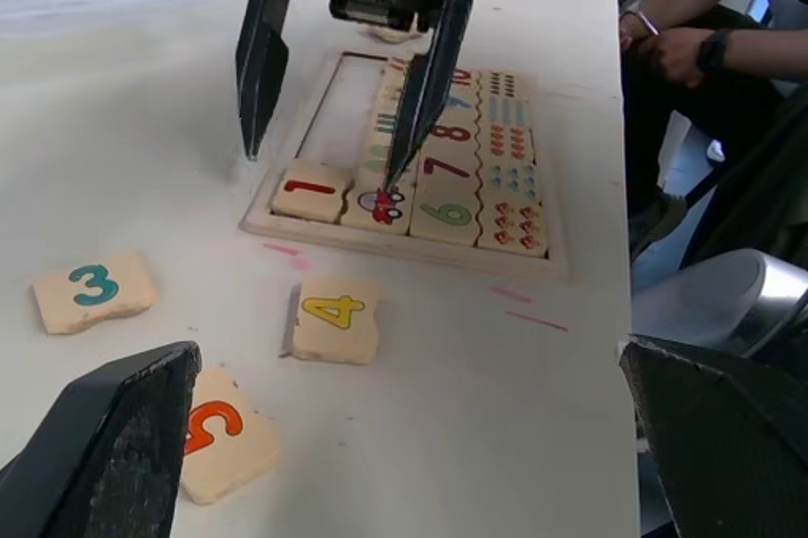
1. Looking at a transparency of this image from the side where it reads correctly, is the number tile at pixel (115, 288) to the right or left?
left
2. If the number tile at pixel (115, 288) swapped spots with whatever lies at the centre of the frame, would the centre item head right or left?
left
